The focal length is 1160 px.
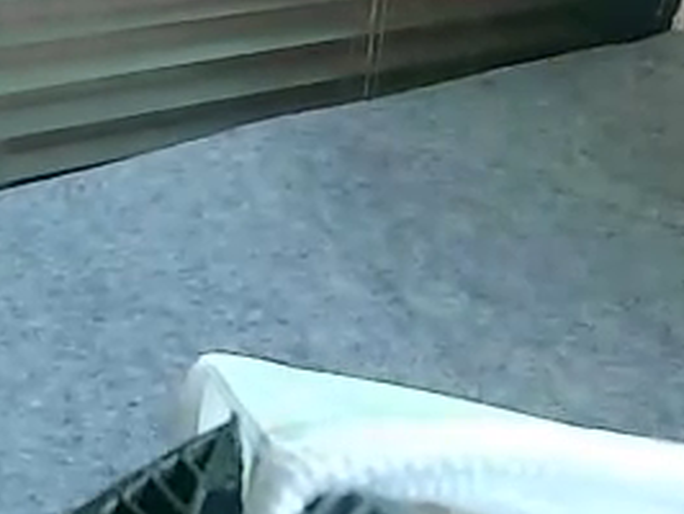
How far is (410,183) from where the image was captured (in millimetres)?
577

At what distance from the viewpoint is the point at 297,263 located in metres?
0.510

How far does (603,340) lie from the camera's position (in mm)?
484

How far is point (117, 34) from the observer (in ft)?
1.753

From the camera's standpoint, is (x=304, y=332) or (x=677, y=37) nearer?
(x=304, y=332)

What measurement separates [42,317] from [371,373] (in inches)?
5.24

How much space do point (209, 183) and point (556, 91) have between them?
227 millimetres

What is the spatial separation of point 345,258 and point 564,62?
235 mm

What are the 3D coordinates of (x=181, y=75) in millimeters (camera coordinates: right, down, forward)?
(-78, -87, 559)

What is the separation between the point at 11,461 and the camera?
0.392 metres

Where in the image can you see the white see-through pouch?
(615,487)

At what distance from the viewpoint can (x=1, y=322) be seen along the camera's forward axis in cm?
45.4

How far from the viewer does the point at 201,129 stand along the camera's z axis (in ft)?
1.911

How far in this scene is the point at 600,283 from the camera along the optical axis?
520 millimetres

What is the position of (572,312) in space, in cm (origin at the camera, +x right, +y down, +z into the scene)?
(9.8, 2.4, 50.0)

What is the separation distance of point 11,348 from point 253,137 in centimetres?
20.2

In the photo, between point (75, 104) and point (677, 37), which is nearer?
point (75, 104)

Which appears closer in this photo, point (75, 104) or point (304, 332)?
point (304, 332)
